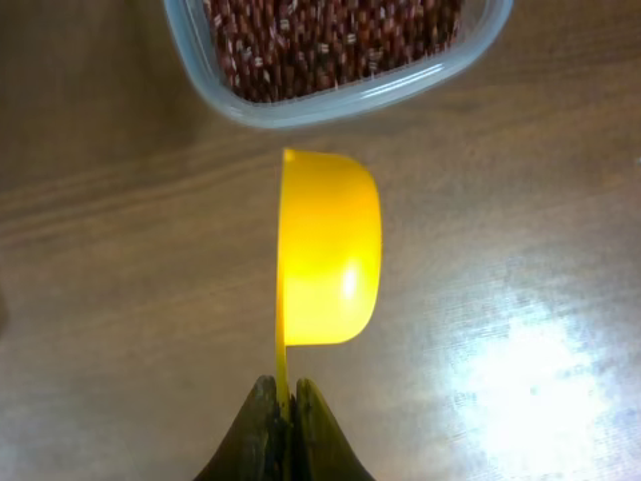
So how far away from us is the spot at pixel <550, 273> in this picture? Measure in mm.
304 mm

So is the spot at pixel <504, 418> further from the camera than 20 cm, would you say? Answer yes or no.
yes

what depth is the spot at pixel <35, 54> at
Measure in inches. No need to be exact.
10 in

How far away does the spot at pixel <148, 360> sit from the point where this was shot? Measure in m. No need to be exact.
0.29 m

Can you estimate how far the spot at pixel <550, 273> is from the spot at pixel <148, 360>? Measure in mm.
283 mm

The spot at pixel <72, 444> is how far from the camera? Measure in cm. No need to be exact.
30 cm

